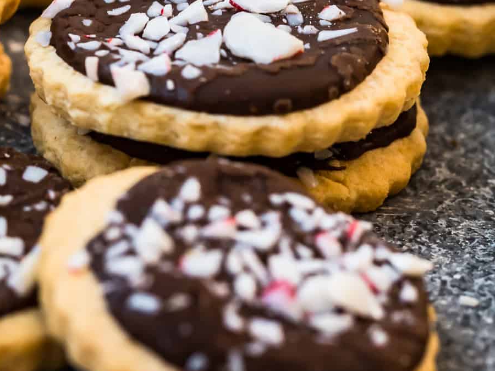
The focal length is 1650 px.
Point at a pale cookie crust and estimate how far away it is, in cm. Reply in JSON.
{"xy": [239, 128], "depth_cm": 25.1}
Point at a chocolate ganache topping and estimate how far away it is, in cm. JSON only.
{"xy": [257, 283], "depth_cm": 22.7}
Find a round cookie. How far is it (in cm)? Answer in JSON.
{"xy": [227, 54], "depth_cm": 25.9}
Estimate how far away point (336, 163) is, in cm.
27.0
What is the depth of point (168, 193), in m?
0.238
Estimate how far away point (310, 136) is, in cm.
25.5
